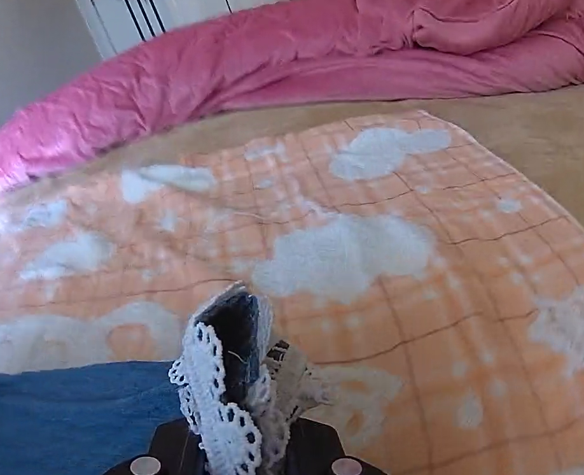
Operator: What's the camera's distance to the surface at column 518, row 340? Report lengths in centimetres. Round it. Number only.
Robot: 20
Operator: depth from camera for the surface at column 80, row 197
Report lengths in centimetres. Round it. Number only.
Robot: 58
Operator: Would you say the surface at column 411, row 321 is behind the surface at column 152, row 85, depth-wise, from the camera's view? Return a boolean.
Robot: false
